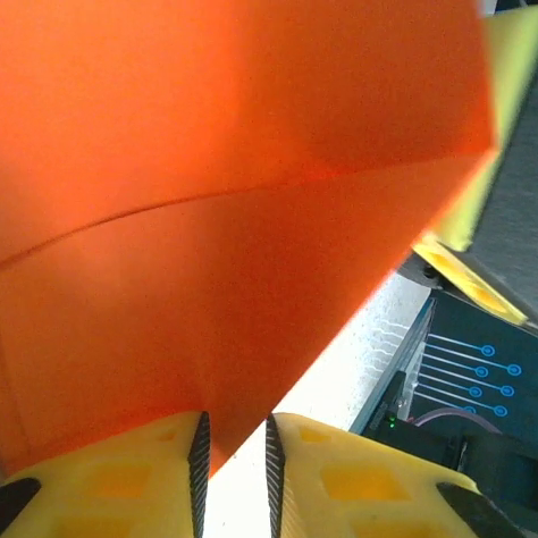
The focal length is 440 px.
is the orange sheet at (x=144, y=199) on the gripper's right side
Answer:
No.
